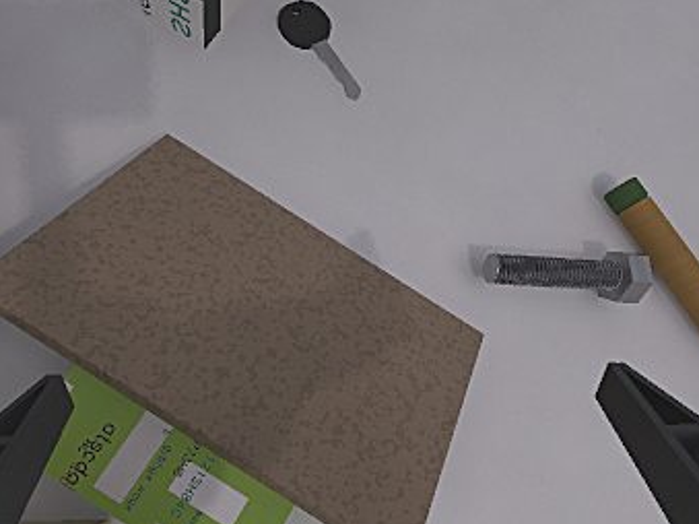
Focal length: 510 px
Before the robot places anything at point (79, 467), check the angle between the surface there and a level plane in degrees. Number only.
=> 0
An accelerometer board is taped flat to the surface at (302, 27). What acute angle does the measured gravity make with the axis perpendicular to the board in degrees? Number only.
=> 0
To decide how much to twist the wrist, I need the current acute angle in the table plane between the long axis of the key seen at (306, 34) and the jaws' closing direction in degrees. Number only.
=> 58
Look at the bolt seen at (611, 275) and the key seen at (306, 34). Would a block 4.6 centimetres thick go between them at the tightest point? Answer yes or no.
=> yes
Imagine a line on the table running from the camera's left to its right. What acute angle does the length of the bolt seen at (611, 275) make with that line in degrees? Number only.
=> 1
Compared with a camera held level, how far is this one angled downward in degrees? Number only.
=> 64
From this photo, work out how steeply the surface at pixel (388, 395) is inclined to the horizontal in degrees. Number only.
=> 19
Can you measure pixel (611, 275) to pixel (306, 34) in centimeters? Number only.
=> 15.9
